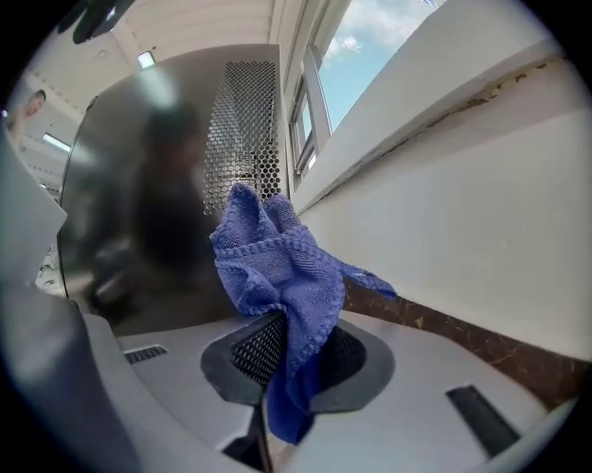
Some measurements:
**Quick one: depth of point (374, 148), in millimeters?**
161 mm.

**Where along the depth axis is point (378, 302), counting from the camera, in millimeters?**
201 mm.

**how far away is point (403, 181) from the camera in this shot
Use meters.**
0.15 m.

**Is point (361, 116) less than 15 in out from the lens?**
Yes.

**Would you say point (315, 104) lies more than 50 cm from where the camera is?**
Yes.

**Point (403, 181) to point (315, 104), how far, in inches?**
50 in.

